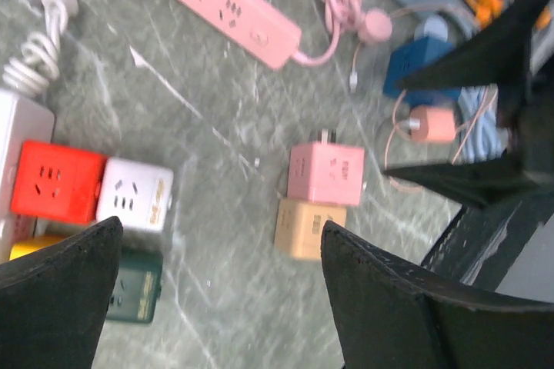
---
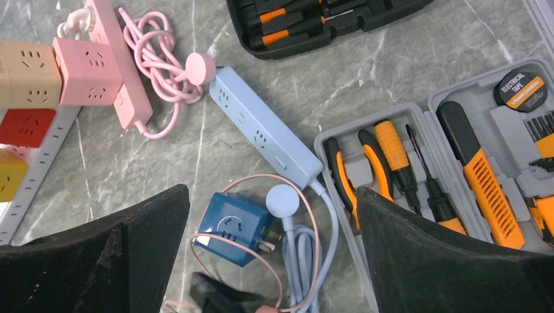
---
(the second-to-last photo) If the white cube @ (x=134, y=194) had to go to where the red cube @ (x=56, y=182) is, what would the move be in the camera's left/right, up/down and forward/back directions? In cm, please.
Left by 5.5 centimeters, up by 1.0 centimeters, back by 2.2 centimeters.
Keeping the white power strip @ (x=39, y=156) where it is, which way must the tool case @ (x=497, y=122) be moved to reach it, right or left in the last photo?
Left.
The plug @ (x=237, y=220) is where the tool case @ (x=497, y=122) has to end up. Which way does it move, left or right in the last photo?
Left.
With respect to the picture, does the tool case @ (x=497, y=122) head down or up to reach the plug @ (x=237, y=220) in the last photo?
Down.
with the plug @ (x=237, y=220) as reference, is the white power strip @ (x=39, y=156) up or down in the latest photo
Up.
